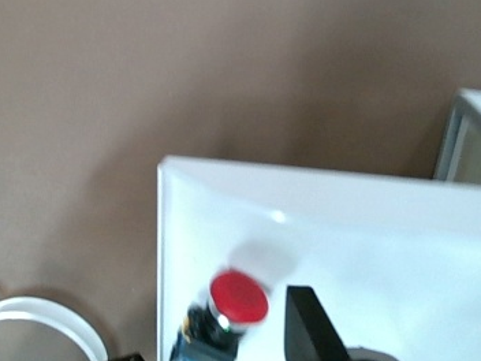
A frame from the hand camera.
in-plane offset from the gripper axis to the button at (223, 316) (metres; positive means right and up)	(0.043, -0.077)
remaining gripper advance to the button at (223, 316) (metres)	0.130
